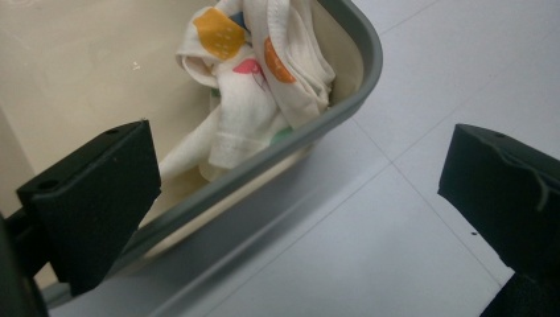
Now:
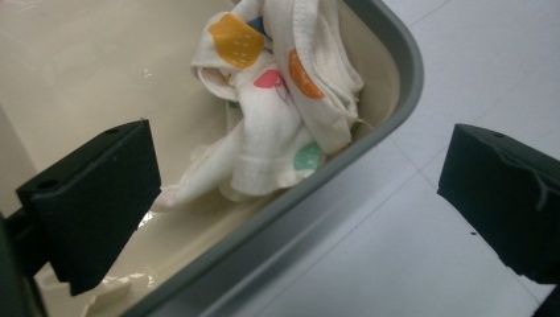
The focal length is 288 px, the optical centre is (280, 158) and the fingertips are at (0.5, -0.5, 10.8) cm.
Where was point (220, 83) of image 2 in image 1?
[203, 72]
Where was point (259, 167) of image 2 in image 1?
[234, 142]
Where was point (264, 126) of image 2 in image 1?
[240, 105]
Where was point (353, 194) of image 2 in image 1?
[328, 182]
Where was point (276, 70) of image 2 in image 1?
[254, 59]
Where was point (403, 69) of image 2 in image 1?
[366, 59]
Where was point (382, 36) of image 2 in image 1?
[349, 29]
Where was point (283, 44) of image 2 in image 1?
[259, 34]
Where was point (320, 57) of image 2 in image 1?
[295, 49]
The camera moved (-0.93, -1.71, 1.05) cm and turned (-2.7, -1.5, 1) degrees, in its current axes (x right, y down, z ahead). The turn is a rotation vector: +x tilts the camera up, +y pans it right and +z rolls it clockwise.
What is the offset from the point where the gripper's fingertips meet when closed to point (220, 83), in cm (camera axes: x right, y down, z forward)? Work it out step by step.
Match in image 1: (203, 72)
Lens distortion: small
With the camera's turn undone = (203, 72) rotated by (2.7, 1.5, -1) degrees = (208, 59)
Parallax in y = 59 − 83 = -24 px
Pixels from centre = 59 − 158 = -99 px
Depth = (focal length × move down − pixels from centre × move ahead) ÷ parallax = (288 × (-1.71) − (-99) × 1.05) ÷ (-24) = (-492.48 − (-103.95)) ÷ (-24) = -388.53 ÷ (-24) = 16.2 cm
Right of the camera = (x − centre x) × depth ÷ focal length = (220 − 280) × 16.2 ÷ 288 = -3.4 cm
Down from the camera = (y − centre y) × depth ÷ focal length = (83 − 158) × 16.2 ÷ 288 = -4.2 cm
Offset = (right, down, depth) − fingertips = (-3.4, -4.2, 16.2) − (0.5, -0.5, 10.8) = (-3.9, -3.7, 5.4) cm
Is that point where the fingertips would close? no
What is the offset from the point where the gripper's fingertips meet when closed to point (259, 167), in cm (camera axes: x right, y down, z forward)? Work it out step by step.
Match in image 1: (234, 142)
Lens distortion: small
With the camera's turn undone = (234, 142) rotated by (2.7, 1.5, -1) degrees = (241, 129)
Parallax in y = 129 − 167 = -38 px
Pixels from centre = 129 − 158 = -29 px
Depth = (focal length × move down − pixels from centre × move ahead) ÷ parallax = (288 × (-1.71) − (-29) × 1.05) ÷ (-38) = (-492.48 − (-30.45)) ÷ (-38) = -462.03 ÷ (-38) = 12.2 cm
Right of the camera = (x − centre x) × depth ÷ focal length = (259 − 280) × 12.2 ÷ 288 = -0.9 cm
Down from the camera = (y − centre y) × depth ÷ focal length = (167 − 158) × 12.2 ÷ 288 = 0.4 cm
Offset = (right, down, depth) − fingertips = (-0.9, 0.4, 12.2) − (0.5, -0.5, 10.8) = (-1.4, 0.9, 1.4) cm
Is that point where the fingertips would close? maybe
